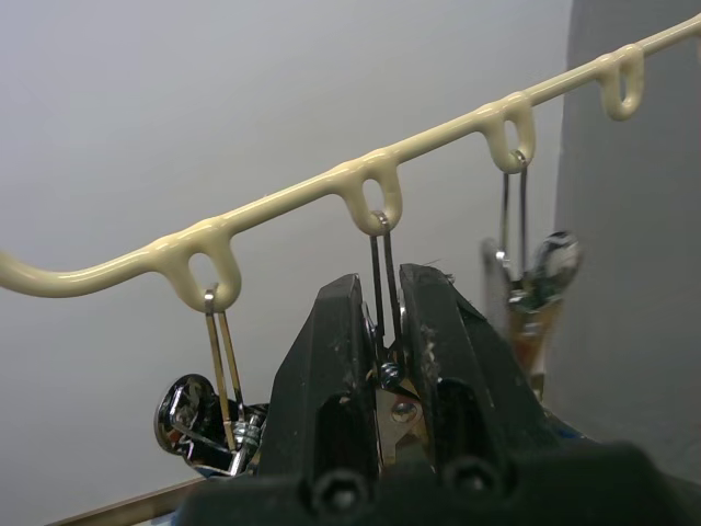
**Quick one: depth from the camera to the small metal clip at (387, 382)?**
The distance between the lens and the small metal clip at (387, 382) is 8.8 cm.

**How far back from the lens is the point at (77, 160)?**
The camera sees the point at (77, 160) at a depth of 61.7 cm.

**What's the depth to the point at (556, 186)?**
The range from the camera to the point at (556, 186) is 83.2 cm.

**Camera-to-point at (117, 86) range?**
The distance between the lens and the point at (117, 86) is 59.6 cm.

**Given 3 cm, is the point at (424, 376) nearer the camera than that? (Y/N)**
N.

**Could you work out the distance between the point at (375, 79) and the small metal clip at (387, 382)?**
The point at (375, 79) and the small metal clip at (387, 382) sit about 68.6 cm from each other.

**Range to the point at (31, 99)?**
Along the camera's viewing axis, the point at (31, 99) is 57.4 cm out.

